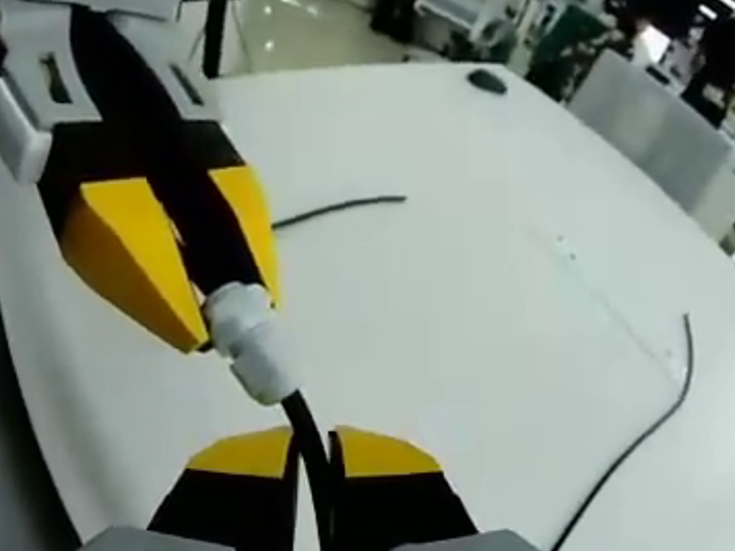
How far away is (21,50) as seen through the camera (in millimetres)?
85

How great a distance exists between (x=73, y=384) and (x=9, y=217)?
19.4cm

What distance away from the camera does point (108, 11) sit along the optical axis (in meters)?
0.116

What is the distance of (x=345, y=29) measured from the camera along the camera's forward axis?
314.9 cm

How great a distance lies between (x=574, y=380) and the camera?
16.23 inches

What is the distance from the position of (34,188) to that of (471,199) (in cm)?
52.4

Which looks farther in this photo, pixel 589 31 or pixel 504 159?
pixel 589 31

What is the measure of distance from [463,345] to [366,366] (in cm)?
10.1

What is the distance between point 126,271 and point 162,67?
0.255 ft

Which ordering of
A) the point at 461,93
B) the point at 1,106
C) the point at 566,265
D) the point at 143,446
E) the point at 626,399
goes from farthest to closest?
the point at 461,93, the point at 566,265, the point at 626,399, the point at 143,446, the point at 1,106

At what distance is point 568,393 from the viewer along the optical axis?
398 millimetres

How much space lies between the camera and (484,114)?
783 millimetres

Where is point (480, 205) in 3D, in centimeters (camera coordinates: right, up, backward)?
(15.1, 8.9, -56.2)

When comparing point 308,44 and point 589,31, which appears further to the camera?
point 308,44

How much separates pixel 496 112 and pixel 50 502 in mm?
908

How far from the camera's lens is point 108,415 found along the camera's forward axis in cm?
25.1

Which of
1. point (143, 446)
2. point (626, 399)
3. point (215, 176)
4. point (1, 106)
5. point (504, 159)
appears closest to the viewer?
point (1, 106)

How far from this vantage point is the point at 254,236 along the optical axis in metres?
0.126

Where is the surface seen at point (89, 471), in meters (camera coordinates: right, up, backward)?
(-0.172, -0.136, -0.222)

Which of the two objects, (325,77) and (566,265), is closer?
(566,265)

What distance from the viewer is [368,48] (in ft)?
9.682

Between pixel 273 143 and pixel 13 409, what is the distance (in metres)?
0.412

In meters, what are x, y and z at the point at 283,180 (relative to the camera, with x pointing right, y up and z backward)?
(-0.092, 0.105, -0.469)
